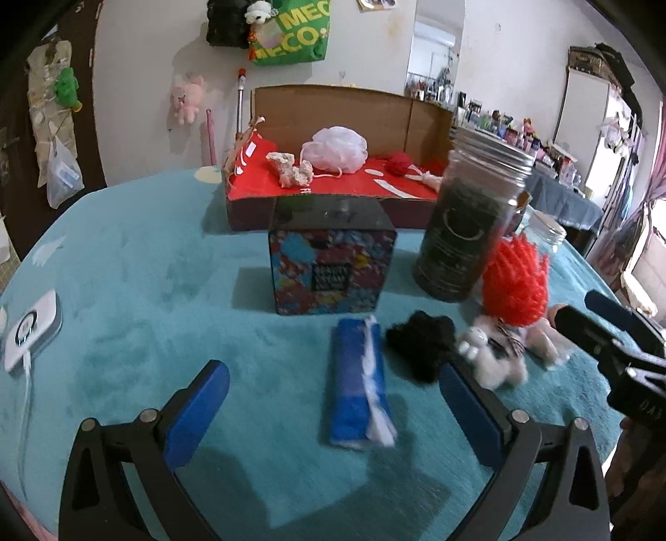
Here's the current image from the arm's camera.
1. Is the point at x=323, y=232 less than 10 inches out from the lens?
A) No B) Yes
B
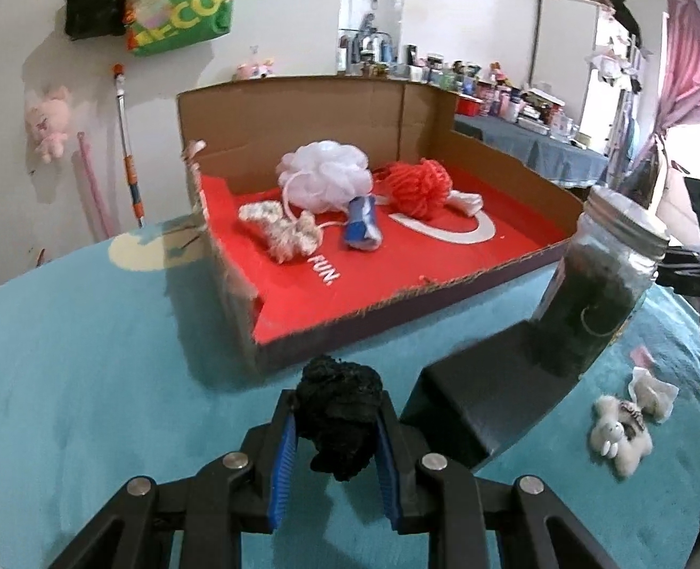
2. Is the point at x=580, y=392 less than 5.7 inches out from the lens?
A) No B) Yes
A
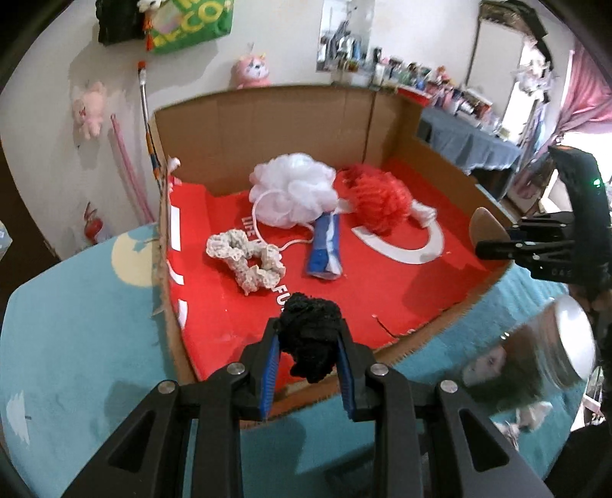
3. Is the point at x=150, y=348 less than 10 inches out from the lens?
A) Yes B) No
A
